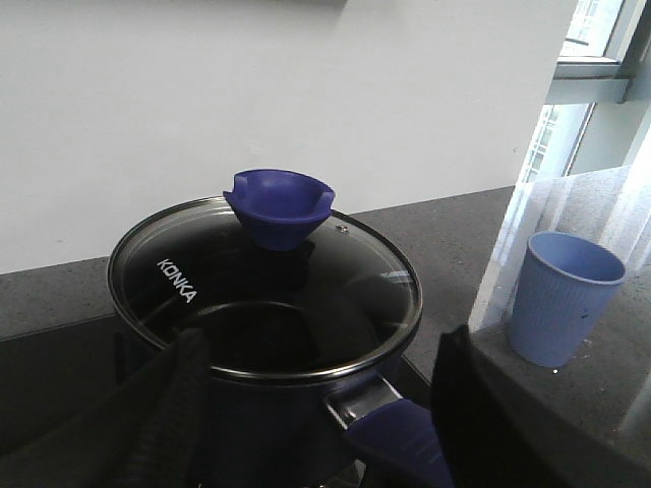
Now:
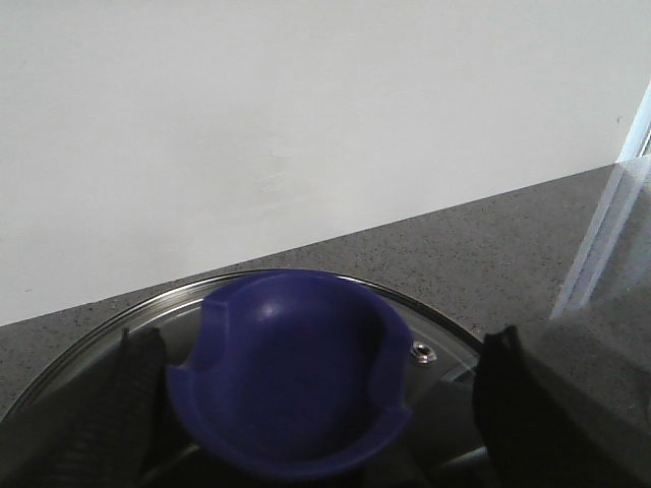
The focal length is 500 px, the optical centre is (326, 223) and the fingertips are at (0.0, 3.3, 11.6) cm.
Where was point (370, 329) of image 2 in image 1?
[315, 192]
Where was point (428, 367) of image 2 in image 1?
[344, 234]
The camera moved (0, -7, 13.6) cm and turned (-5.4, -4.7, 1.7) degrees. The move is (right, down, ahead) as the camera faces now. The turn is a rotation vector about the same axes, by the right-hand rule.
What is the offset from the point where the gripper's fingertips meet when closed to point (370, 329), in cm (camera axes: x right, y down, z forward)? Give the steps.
Same point in image 1: (315, 192)
Lens distortion: small
With the camera's turn undone = (315, 192) rotated by (5.4, 4.7, -1.7) degrees = (355, 144)
Parallax in y = 144 - 329 = -185 px
Pixels from centre = 144 - 223 = -79 px
Depth = (focal length * move down - pixels from centre * move ahead) / parallax = (500 * (-7) - (-79) * 13.6) / (-185) = (-3500 - (-1074.4)) / (-185) = -2425.6 / (-185) = 13.1 cm
Right of the camera = (x - centre x) * depth / focal length = (370 - 326) * 13.1 / 500 = 1.2 cm
Down from the camera = (y - centre y) * depth / focal length = (329 - 223) * 13.1 / 500 = 2.8 cm
From the fingertips = (right, down, depth) - fingertips = (1.2, 2.8, 13.1) - (0.0, 3.3, 11.6) = (1.2, -0.5, 1.5) cm
Between the fingers? no
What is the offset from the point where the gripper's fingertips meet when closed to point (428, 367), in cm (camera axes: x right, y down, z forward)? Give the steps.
Same point in image 1: (344, 234)
Lens distortion: small
With the camera's turn undone = (344, 234) rotated by (5.4, 4.7, -1.7) degrees = (385, 186)
Parallax in y = 186 - 367 = -181 px
Pixels from centre = 186 - 223 = -37 px
Depth = (focal length * move down - pixels from centre * move ahead) / parallax = (500 * (-7) - (-37) * 13.6) / (-181) = (-3500 - (-503.2)) / (-181) = -2996.8 / (-181) = 16.6 cm
Right of the camera = (x - centre x) * depth / focal length = (428 - 326) * 16.6 / 500 = 3.4 cm
Down from the camera = (y - centre y) * depth / focal length = (367 - 223) * 16.6 / 500 = 4.8 cm
From the fingertips = (right, down, depth) - fingertips = (3.4, 4.8, 16.6) - (0.0, 3.3, 11.6) = (3.4, 1.5, 5.0) cm
Between the fingers? no
